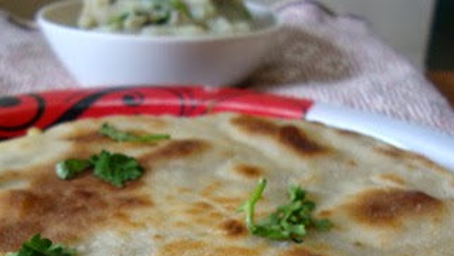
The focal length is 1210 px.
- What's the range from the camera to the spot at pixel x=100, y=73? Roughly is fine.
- approximately 0.53 m
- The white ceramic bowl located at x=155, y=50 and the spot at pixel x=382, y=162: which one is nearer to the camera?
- the spot at pixel x=382, y=162
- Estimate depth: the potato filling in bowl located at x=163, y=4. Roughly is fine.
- approximately 0.55 m
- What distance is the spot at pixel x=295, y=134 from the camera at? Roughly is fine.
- approximately 0.43 m
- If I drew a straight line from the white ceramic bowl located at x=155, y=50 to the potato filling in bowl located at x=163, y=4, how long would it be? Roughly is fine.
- approximately 0.04 m
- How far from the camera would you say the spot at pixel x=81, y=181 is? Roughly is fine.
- approximately 0.40 m
